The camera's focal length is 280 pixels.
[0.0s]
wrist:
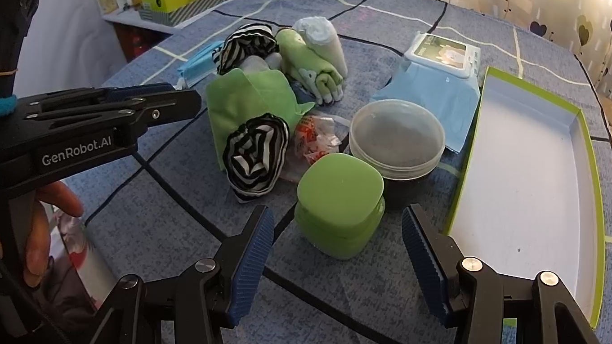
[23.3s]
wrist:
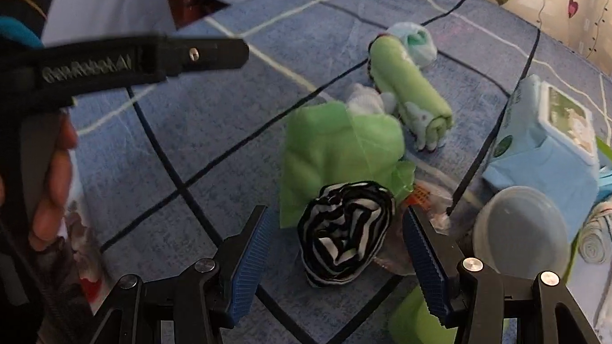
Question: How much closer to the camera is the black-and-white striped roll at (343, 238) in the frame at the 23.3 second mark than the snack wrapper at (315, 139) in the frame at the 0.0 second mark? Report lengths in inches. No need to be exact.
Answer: 3 inches

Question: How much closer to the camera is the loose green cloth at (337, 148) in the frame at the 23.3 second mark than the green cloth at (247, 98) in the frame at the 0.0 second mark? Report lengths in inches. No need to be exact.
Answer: 2 inches

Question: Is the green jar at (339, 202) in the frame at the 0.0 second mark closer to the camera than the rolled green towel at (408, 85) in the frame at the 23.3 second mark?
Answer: Yes

